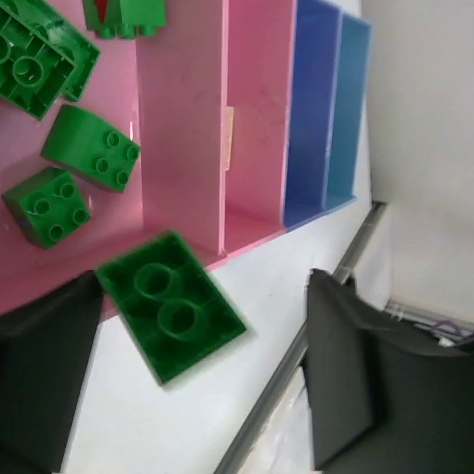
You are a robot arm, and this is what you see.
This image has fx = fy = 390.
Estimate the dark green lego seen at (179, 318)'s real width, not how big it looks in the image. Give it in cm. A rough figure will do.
3
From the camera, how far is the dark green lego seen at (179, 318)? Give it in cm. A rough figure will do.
13
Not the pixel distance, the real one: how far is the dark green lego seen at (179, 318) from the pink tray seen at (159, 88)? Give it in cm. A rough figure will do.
17
